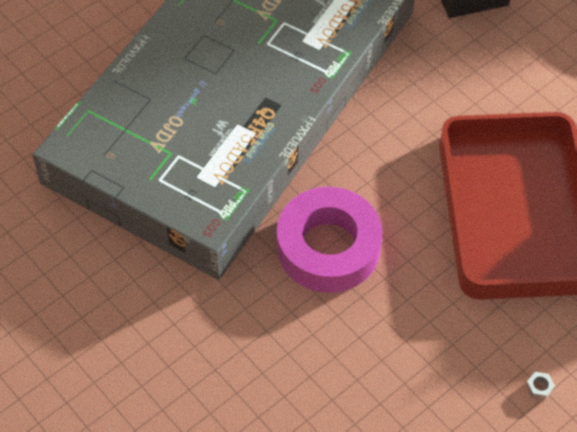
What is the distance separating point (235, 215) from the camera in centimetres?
73.1

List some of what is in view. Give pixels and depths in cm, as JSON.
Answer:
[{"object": "tray", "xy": [512, 202], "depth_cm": 77.3}, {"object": "nut", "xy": [544, 381], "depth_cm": 71.1}]

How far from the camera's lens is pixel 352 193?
2.479 ft

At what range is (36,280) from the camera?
744mm

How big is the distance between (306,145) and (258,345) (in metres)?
0.127

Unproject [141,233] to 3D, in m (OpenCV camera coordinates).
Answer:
(-0.085, 0.010, 0.753)

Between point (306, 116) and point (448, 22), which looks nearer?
point (306, 116)

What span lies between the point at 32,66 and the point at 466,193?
0.285 m

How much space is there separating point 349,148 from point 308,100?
43 millimetres

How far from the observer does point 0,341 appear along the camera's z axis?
2.372 ft

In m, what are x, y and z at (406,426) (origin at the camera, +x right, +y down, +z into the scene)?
(0.063, 0.113, 0.700)

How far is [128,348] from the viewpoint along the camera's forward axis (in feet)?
2.368

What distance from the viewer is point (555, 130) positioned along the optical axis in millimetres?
801

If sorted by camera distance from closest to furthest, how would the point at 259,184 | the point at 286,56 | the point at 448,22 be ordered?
the point at 259,184 < the point at 286,56 < the point at 448,22

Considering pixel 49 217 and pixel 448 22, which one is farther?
pixel 448 22

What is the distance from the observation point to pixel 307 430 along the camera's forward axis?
2.288ft

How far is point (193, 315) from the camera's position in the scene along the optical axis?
73.3 centimetres

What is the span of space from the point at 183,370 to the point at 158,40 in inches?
8.27
